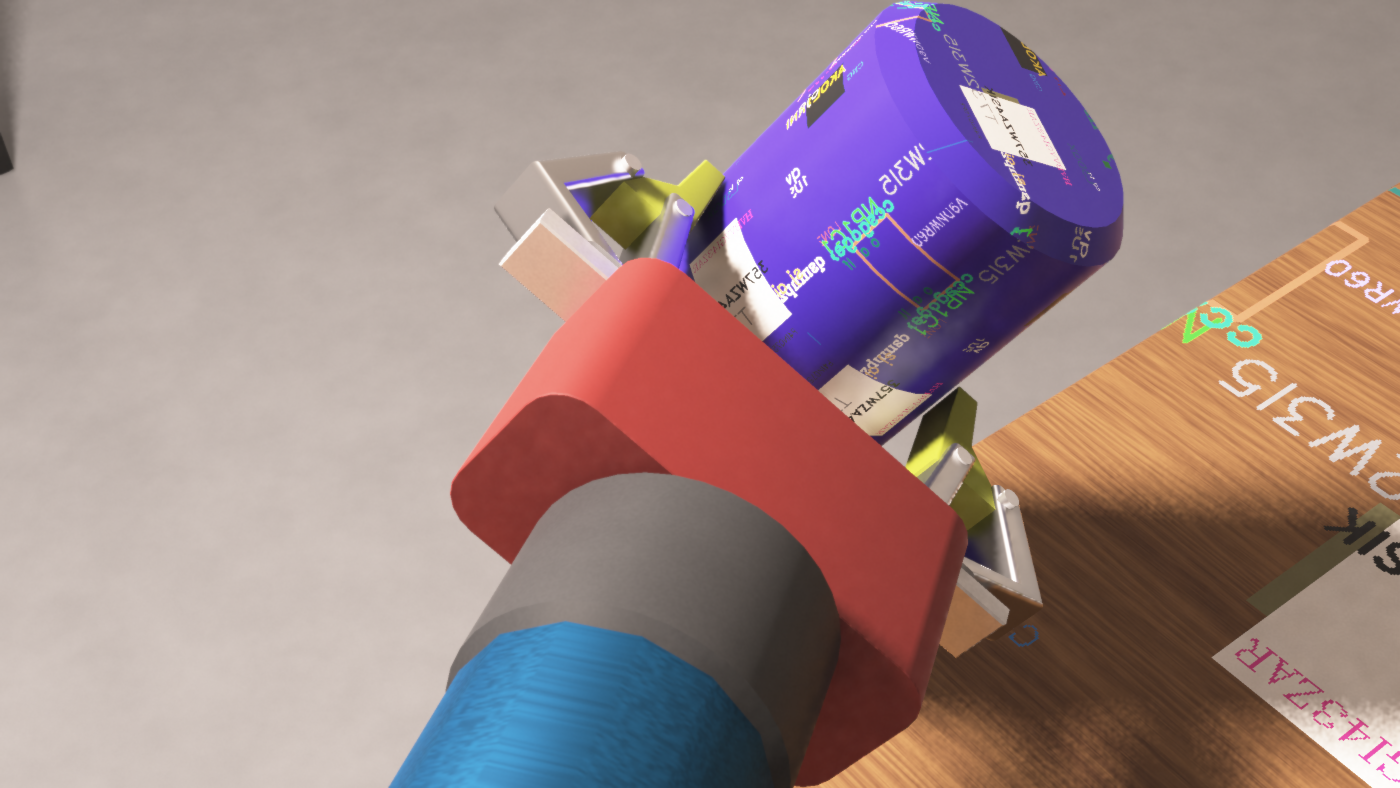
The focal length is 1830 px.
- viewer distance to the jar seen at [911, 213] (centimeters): 39
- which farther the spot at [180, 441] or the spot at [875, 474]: spot at [180, 441]
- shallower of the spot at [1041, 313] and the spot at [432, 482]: spot at [1041, 313]
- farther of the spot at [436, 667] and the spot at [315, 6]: spot at [315, 6]
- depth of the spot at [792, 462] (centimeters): 35
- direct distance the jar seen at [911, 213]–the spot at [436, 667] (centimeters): 94
